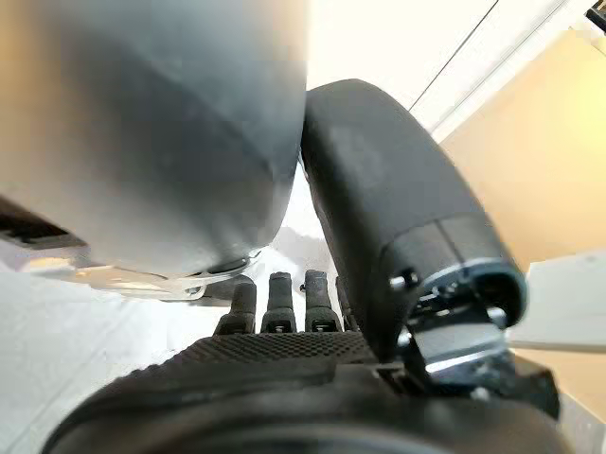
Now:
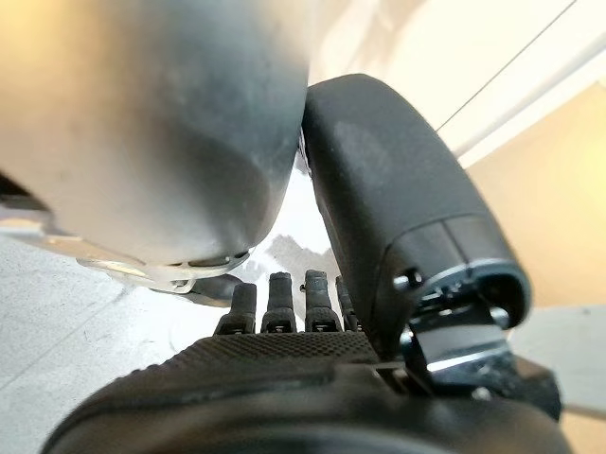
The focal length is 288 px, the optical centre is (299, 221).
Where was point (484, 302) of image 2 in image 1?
on the gripper
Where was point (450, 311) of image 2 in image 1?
on the gripper
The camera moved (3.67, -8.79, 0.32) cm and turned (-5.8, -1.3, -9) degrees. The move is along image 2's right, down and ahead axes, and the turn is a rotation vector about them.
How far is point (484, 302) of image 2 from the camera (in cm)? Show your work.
In image 1: it moves with the camera, so can't triangulate
Depth ≈ 5.0 cm
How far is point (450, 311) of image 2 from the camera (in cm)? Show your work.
In image 1: it moves with the camera, so can't triangulate
Depth ≈ 5.0 cm
